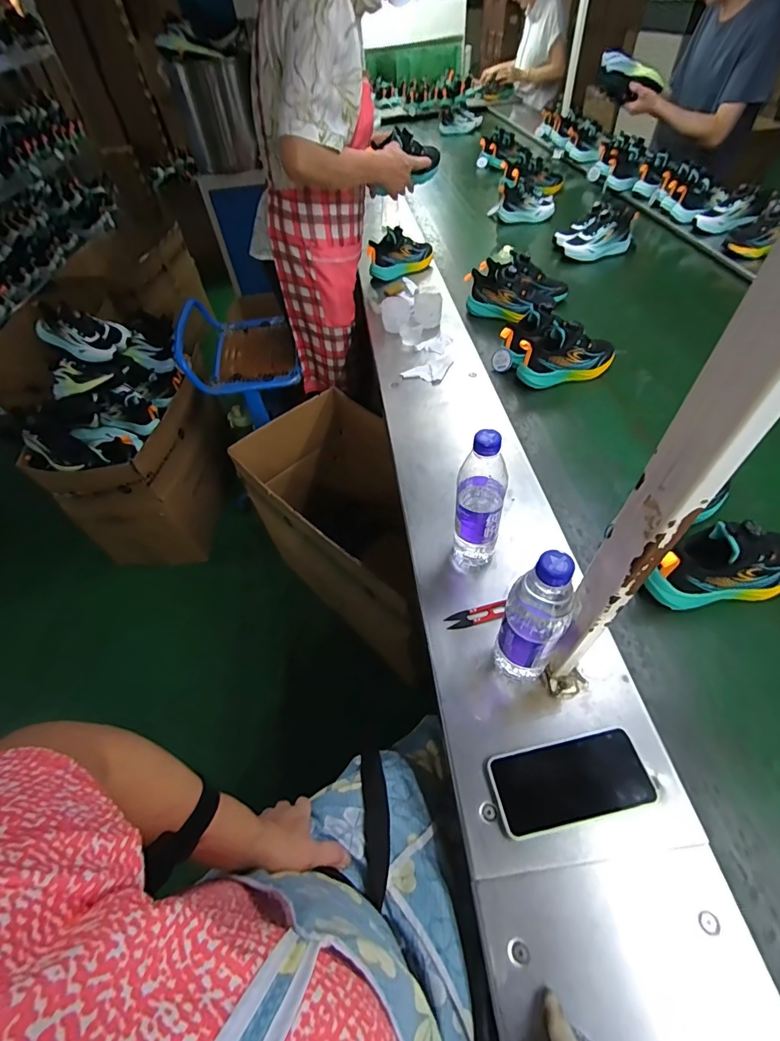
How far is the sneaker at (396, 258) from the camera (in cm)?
123.4
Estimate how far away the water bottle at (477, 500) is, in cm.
56.5
